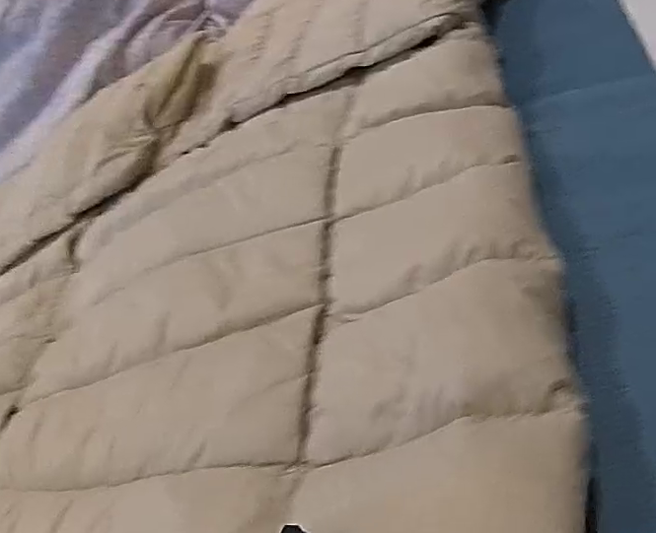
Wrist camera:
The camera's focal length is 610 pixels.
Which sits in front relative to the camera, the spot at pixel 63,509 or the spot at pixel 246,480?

The spot at pixel 246,480

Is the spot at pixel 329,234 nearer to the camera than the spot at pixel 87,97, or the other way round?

The spot at pixel 329,234

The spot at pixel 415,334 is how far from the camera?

6.0 inches

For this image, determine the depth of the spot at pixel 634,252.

6.3 inches

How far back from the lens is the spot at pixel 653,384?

5.0 inches

